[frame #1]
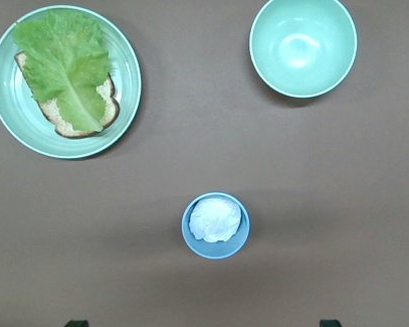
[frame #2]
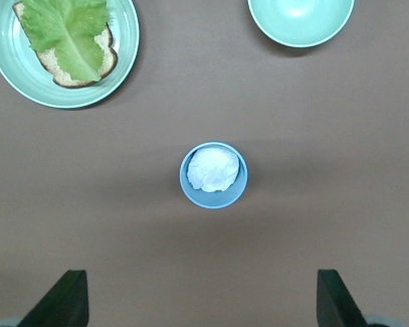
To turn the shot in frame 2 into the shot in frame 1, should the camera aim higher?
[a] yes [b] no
a
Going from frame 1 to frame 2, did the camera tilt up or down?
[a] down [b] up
a
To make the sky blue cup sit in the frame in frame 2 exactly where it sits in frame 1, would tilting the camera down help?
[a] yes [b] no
b
